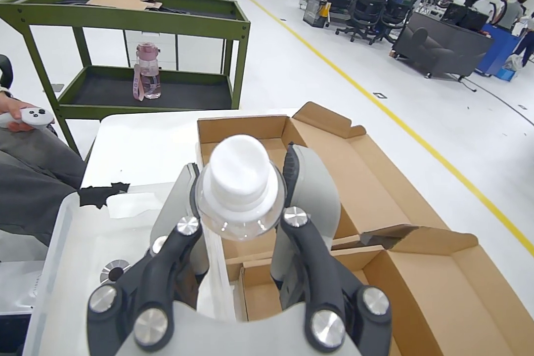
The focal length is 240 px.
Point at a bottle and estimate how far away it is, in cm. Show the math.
Pixel: (147, 52)
Edges: (147, 42), (150, 98)
Size in pixels = sqrt((150 - 147)**2 + (98 - 42)**2) = 56 px
Actual size ~ 22.1 cm
Distance from the camera = focal length * actual size / size in pixels = 240 * 22.1 / 56 = 94.7 cm
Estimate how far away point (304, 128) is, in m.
0.544
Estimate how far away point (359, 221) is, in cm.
36.7
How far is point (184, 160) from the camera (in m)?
0.512
